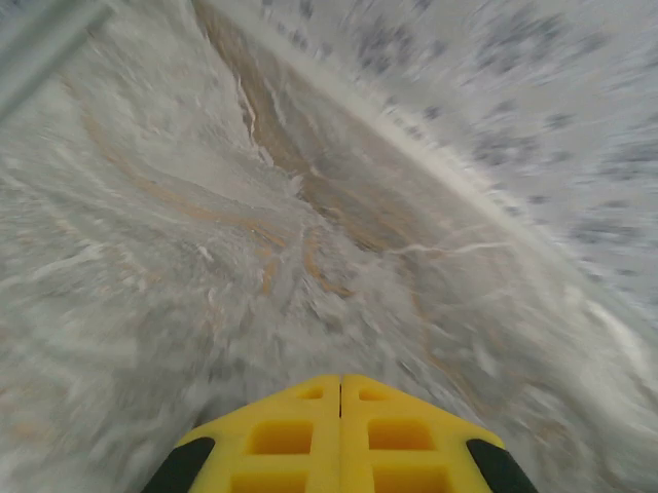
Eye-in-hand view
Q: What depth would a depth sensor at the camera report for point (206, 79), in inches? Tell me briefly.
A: In this image, the depth of point (206, 79) is roughly 10.1 in.
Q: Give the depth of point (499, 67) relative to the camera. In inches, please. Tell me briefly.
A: Measured from the camera, point (499, 67) is 9.7 in away.
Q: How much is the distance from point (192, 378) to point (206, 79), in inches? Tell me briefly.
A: In the real scene, point (192, 378) and point (206, 79) are separated by 7.3 in, point to point.
